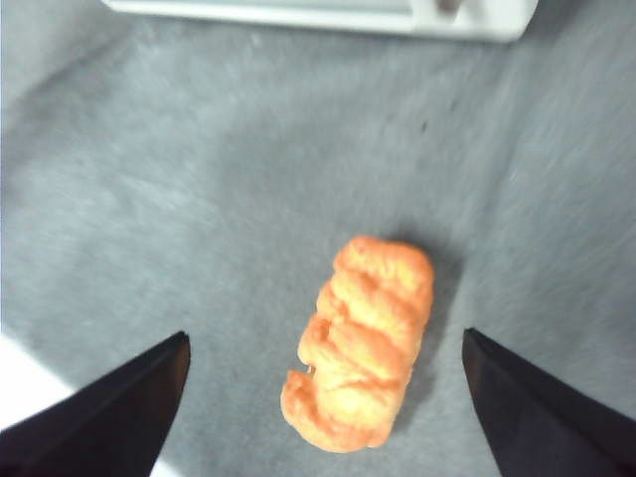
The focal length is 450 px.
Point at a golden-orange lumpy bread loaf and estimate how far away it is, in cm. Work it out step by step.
Location: (361, 340)
Opposite edges: (323, 448), (397, 242)
Apparent size = sqrt((397 - 323)**2 + (448 - 242)**2) = 219 px
Real size ~ 10.7 cm
Distance = focal length * real size / apparent size = 450 * 10.7 / 219 = 22.0 cm
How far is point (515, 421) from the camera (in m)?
0.095
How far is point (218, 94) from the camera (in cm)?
36.1
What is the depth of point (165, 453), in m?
0.283
